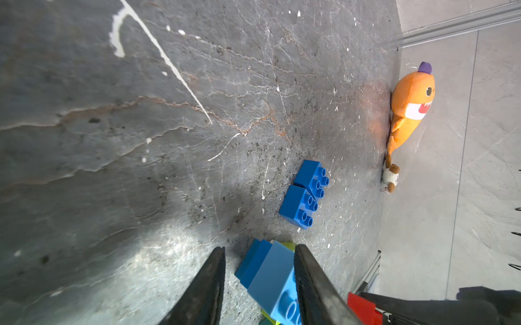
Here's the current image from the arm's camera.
Q: Along the camera axes (x right, y up, z backward), how far is the thin white scratch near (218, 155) from the camera in each direction? Give signed values in cm.
A: -2.9, 0.0, -12.6
